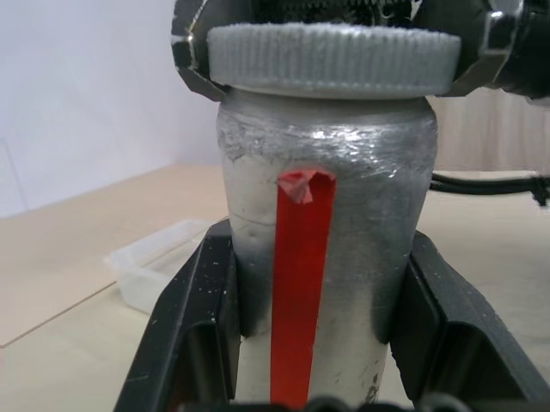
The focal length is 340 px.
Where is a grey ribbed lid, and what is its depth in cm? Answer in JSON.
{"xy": [390, 73], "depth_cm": 5.3}
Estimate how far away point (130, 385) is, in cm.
5.4
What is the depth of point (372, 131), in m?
0.057
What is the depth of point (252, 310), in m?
0.075
